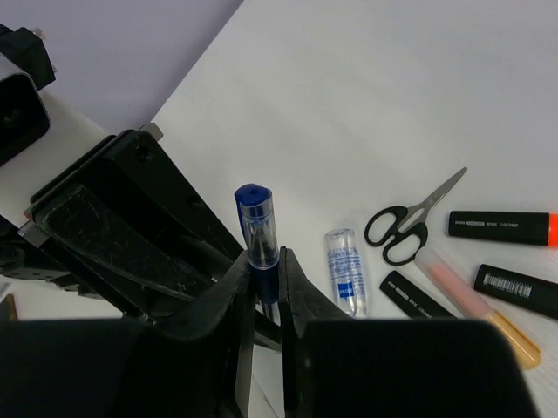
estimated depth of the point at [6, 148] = 13.8 cm
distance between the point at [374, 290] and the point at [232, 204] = 22.0 cm
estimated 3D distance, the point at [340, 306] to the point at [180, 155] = 36.0 cm
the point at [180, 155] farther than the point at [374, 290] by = 21.0 cm
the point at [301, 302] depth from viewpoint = 8.7 cm
